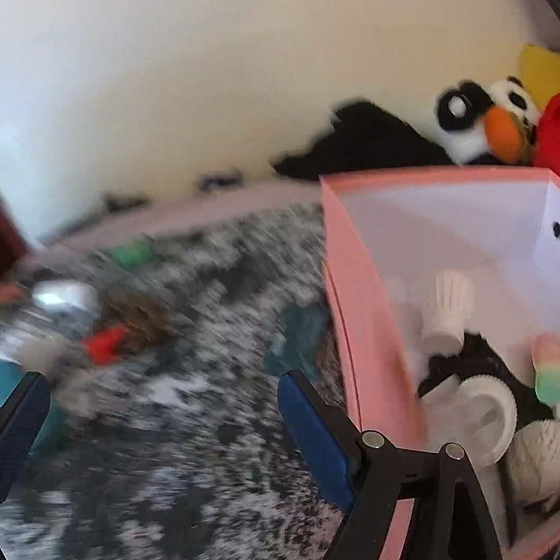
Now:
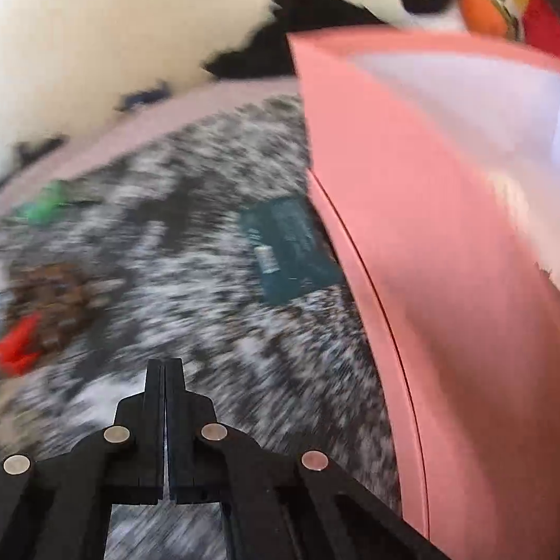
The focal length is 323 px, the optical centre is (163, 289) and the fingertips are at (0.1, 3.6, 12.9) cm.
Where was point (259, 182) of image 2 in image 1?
[295, 267]
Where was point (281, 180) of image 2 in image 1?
[310, 268]
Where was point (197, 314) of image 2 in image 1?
[239, 346]
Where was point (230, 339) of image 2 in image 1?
[259, 363]
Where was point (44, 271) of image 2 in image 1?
[131, 300]
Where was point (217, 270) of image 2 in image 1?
[256, 321]
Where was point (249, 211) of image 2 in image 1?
[285, 286]
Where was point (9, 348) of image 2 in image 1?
[98, 346]
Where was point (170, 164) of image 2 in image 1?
[234, 243]
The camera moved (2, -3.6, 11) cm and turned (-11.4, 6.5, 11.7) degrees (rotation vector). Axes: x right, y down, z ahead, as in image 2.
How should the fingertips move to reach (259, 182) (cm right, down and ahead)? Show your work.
Same point in image 1: (295, 267)
Lens distortion: too large to triangulate
Depth by eye: about 24.2 cm
Right of the camera: about 7.7 cm
Down from the camera: about -8.6 cm
Offset = (right, down, depth) - fingertips = (7.7, -8.6, 24.2) - (0.1, 3.6, 12.9) = (7.6, -12.2, 11.3) cm
Between the fingers? no
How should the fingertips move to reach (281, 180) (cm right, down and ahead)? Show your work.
Same point in image 1: (310, 268)
Lens distortion: too large to triangulate
Depth by eye: about 23.3 cm
Right of the camera: about 9.3 cm
Down from the camera: about -8.6 cm
Offset = (right, down, depth) - fingertips = (9.3, -8.6, 23.3) - (0.1, 3.6, 12.9) = (9.2, -12.2, 10.4) cm
Between the fingers? no
